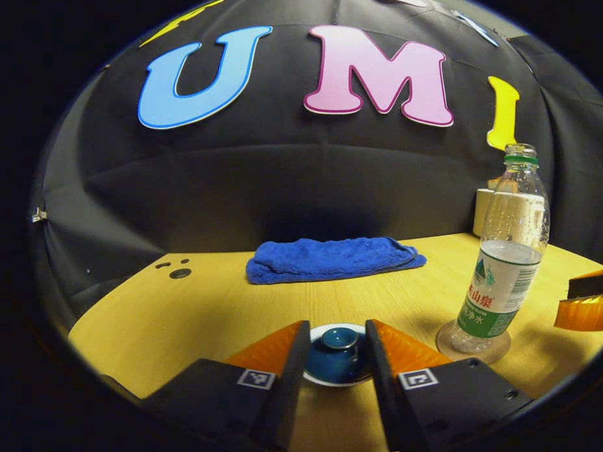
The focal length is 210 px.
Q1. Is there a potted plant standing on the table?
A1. No, there isn't one.

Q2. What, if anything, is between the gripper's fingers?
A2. A small dark-blue, cup-like object.

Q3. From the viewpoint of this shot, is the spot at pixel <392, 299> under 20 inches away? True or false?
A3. true

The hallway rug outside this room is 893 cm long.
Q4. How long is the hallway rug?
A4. The hallway rug is 893 cm long.

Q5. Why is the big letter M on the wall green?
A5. It isn't green; the M is pink.

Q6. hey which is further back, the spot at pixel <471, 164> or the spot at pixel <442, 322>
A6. spot at pixel <471, 164>

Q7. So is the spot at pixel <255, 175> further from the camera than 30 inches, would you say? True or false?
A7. false

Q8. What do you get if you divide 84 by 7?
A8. Dividing 84 by 7 gives 12.

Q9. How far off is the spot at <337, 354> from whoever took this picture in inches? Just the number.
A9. 4.2

